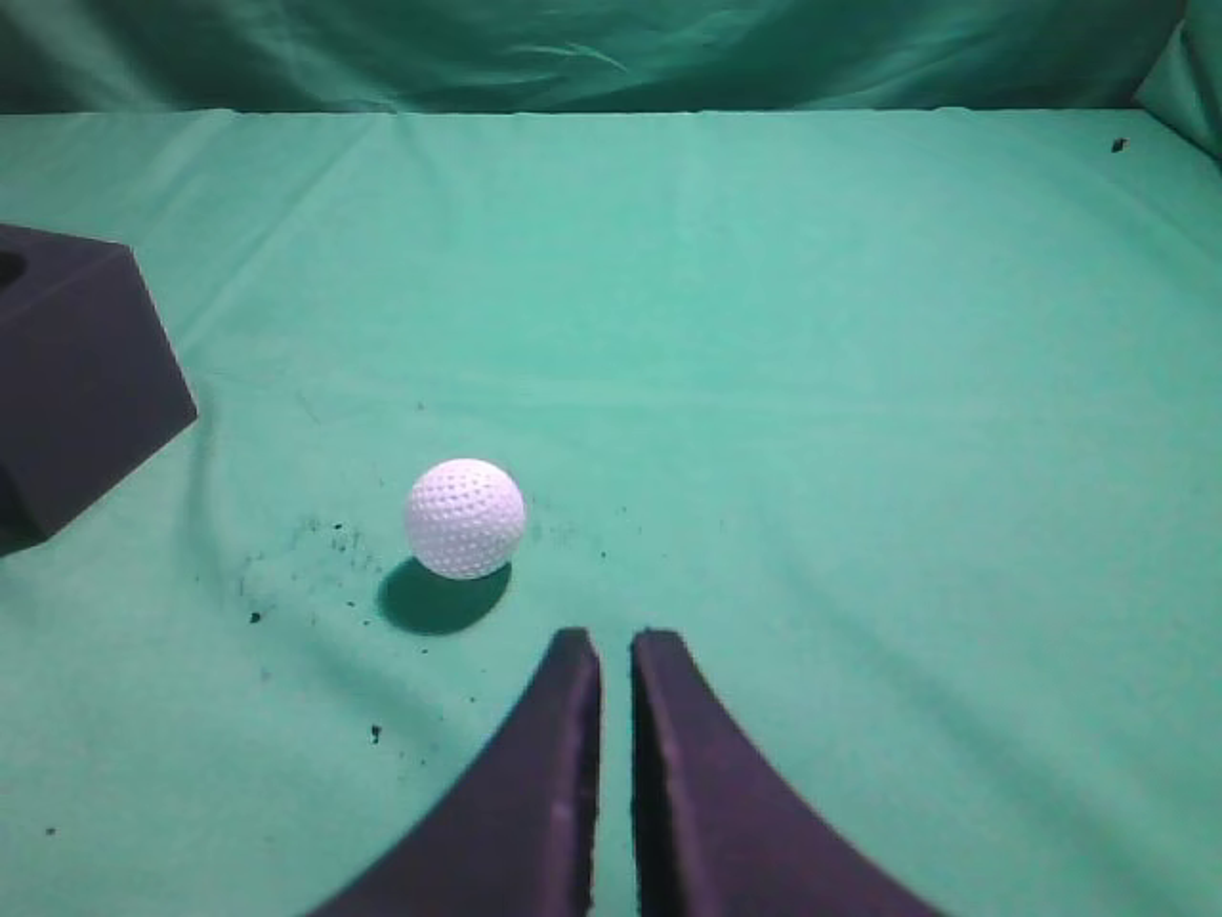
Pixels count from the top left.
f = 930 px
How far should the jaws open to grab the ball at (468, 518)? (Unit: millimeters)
38
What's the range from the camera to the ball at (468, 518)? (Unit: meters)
0.290
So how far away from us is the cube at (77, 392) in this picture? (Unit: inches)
13.3
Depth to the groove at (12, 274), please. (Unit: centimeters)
34.4
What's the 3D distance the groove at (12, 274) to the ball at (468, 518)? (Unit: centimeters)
20.1
